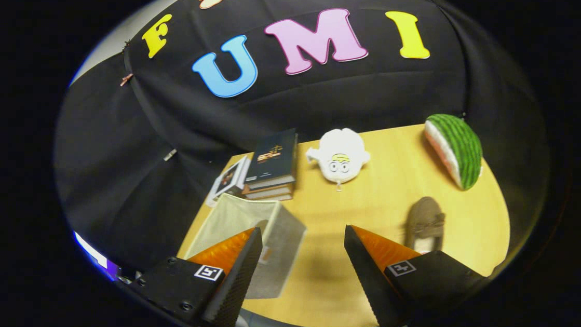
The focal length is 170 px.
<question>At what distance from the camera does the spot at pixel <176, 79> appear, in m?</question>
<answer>0.702 meters</answer>
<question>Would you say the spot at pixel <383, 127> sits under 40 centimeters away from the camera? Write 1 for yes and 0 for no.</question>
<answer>0</answer>
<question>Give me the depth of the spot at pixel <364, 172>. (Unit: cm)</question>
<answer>52.3 centimeters</answer>
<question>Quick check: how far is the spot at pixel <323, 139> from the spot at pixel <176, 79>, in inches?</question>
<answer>36.2 inches</answer>
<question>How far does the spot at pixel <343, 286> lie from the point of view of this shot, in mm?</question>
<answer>273 millimeters</answer>
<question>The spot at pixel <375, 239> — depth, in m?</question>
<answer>0.105 meters</answer>
